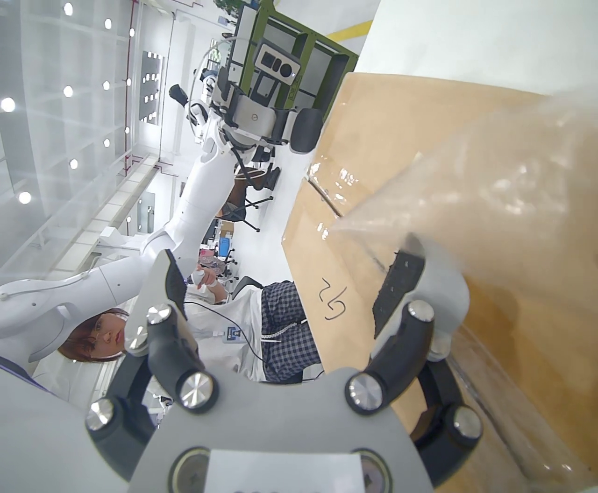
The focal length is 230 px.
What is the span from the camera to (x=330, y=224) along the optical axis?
23.4cm

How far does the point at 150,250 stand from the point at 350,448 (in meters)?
0.52

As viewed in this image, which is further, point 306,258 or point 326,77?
point 326,77

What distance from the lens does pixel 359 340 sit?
0.575ft

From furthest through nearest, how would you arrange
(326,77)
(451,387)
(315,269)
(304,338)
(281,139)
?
1. (326,77)
2. (304,338)
3. (281,139)
4. (315,269)
5. (451,387)

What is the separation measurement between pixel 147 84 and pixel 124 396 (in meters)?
7.24

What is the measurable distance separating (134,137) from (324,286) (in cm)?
712.9

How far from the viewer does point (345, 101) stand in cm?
22.5

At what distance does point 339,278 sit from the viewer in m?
0.21

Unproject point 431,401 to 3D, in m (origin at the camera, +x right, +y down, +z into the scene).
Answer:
(0.049, 0.055, 0.072)

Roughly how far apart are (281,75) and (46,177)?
18.327 ft

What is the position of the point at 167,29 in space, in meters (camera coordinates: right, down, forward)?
(-2.858, -4.953, 4.830)

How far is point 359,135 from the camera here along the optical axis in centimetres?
20.0

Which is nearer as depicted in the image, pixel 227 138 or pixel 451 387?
pixel 451 387

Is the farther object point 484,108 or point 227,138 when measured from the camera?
point 227,138

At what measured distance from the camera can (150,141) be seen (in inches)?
220.86

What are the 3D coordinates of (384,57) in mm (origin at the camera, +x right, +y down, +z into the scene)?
(187, -359, 411)

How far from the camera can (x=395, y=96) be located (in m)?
0.16

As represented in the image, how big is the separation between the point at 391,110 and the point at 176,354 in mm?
201

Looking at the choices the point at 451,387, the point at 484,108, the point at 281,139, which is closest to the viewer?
the point at 451,387

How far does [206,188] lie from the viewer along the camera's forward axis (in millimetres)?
428

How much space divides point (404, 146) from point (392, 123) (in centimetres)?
2.6

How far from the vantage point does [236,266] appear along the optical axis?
3.90 m
